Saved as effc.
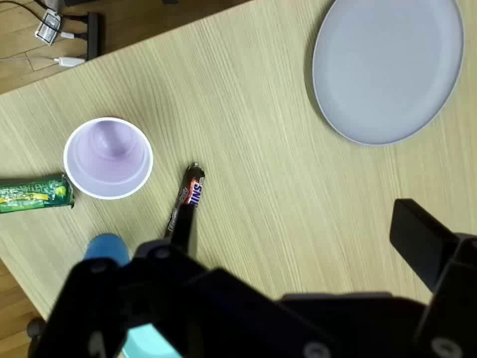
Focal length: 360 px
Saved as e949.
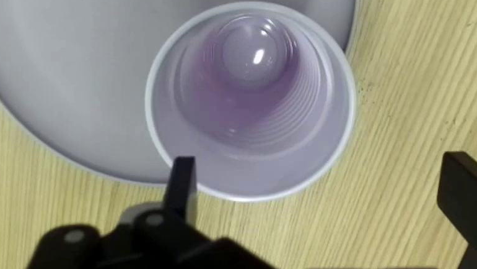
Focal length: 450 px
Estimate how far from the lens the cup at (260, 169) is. About 24.0 centimetres
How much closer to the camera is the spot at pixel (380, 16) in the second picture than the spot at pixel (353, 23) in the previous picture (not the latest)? 24.1 centimetres
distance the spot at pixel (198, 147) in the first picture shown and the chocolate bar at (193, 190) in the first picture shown About 6.5 centimetres
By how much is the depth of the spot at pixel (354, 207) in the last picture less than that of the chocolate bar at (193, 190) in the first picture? 17.1 centimetres
